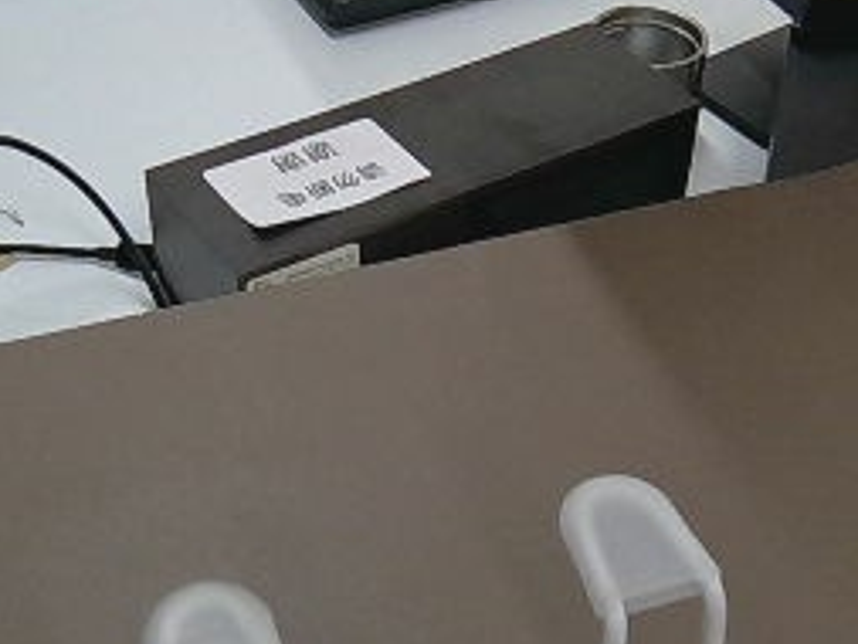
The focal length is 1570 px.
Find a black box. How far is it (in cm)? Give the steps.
Position in the image: (554, 130)
Edge pixels: (152, 215), (692, 99)
Apparent span = √((692 − 152)² + (215 − 99)²) = 552 px
Real span ≈ 23.6 cm
Distance = focal length × real span / apparent span = 1570 × 23.6 / 552 = 67.1 cm
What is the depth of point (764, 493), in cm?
46.5
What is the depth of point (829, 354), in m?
0.510
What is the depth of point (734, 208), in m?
0.563
